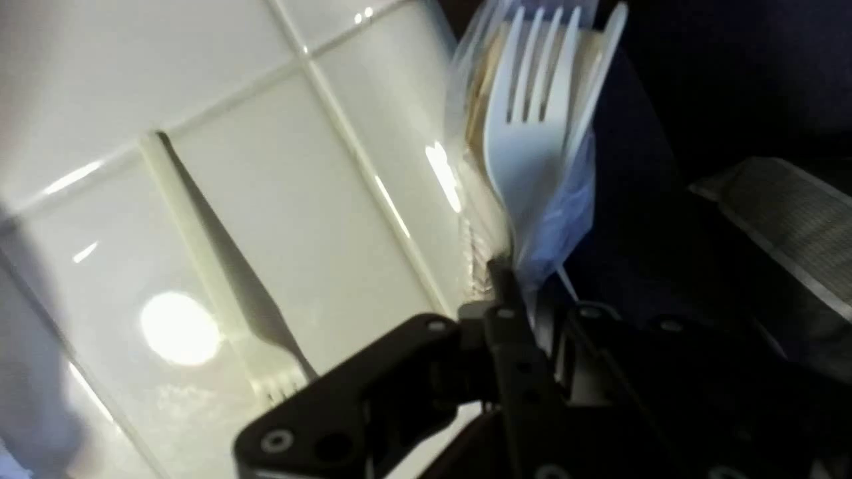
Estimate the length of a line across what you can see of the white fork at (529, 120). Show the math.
Real size ≈ 2.6 cm
Endpoints: (486, 116), (567, 125)
Size in pixels = √((567 − 486)² + (125 − 116)²) = 81 px
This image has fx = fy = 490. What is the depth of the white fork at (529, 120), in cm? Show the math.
Distance from the camera = focal length × real size / size in pixels = 490 × 2.6 / 81 = 15.7 cm
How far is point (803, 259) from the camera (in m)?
0.497
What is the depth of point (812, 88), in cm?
61.8
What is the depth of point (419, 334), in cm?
11.6
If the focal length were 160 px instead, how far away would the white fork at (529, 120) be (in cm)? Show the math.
Distance from the camera = focal length × real size / size in pixels = 160 × 2.6 / 81 = 5.1 cm
